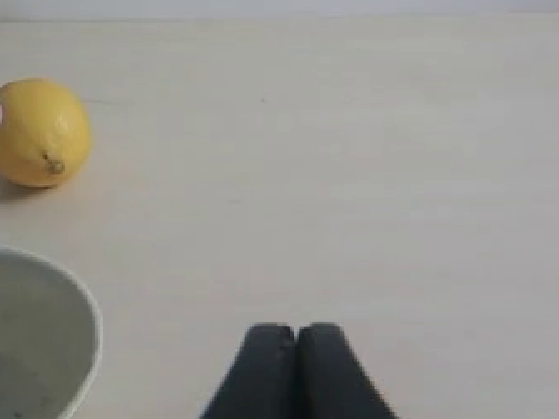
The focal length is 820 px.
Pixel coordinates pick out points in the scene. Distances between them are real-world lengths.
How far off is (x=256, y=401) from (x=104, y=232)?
360mm

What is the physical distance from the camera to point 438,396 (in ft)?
1.15

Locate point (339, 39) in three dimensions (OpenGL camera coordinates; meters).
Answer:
(0.049, 0.138, -0.659)

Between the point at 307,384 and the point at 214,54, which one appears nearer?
the point at 307,384

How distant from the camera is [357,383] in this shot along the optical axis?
0.10 meters

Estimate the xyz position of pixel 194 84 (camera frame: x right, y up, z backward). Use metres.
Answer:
(-0.061, 0.090, -0.590)

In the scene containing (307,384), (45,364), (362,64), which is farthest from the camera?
(362,64)

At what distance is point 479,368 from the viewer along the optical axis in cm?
36.5

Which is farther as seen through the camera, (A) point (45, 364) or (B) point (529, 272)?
(B) point (529, 272)

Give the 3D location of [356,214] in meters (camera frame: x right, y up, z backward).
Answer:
(0.043, -0.003, -0.460)

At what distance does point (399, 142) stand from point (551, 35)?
0.760 ft

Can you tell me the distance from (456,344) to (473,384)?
0.02 metres

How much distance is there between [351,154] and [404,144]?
3.8cm

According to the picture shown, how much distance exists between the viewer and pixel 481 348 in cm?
37.4

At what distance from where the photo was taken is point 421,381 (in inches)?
14.09

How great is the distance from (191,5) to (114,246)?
0.32m

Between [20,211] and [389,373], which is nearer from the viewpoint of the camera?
[389,373]

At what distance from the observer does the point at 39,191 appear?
47.3cm

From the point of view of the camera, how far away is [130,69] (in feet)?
1.99

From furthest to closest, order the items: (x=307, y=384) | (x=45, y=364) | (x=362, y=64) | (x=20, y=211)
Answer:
(x=362, y=64) → (x=20, y=211) → (x=45, y=364) → (x=307, y=384)

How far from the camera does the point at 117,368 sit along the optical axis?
14.26 inches

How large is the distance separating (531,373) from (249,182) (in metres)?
0.20

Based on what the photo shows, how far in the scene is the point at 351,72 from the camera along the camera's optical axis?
61.0 cm
